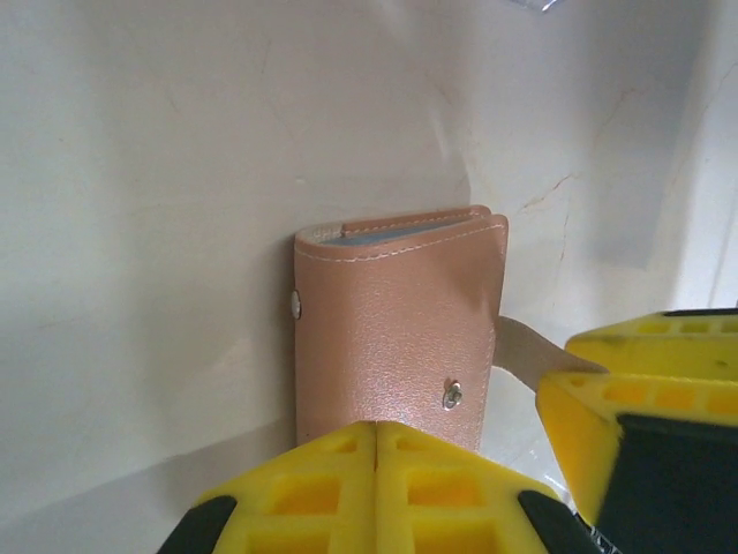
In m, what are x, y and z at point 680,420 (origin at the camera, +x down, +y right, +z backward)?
(0.034, 0.072, -0.104)

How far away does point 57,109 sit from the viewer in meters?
0.07

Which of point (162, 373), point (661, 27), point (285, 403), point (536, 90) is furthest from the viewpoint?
point (661, 27)

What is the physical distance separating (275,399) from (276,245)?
0.04 meters

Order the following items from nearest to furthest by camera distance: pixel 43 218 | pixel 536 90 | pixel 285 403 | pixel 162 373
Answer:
1. pixel 43 218
2. pixel 162 373
3. pixel 285 403
4. pixel 536 90

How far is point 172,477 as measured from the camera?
10.3 centimetres

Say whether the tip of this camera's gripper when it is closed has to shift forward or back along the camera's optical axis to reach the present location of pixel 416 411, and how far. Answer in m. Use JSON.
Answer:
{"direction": "forward", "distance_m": 0.034}

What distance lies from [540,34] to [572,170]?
0.06 meters

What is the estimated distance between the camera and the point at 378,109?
0.11 m

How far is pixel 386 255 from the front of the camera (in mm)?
104

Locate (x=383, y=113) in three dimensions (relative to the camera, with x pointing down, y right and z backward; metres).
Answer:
(-0.041, 0.004, -0.115)

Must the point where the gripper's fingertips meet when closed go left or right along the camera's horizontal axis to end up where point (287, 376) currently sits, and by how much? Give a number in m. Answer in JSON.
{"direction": "left", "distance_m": 0.023}

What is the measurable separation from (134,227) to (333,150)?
0.05 m

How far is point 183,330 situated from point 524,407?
0.17 metres

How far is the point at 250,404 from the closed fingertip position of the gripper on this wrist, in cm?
3.6

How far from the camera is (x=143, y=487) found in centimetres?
9.9

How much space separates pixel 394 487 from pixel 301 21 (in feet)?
0.30

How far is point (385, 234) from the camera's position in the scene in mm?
113

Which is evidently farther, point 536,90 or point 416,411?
point 536,90

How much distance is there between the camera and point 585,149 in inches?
7.40

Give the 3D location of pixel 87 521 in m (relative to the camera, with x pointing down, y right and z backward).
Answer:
(0.051, -0.058, -0.093)

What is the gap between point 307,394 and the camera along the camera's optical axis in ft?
0.36

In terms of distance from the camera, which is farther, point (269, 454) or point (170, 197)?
point (269, 454)

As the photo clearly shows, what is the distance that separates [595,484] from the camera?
11.6 centimetres

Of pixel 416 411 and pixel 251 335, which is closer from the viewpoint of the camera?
pixel 251 335

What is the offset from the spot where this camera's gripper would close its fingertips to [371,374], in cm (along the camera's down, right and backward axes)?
(-1.1, -0.1, -1.7)

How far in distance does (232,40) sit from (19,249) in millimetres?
53
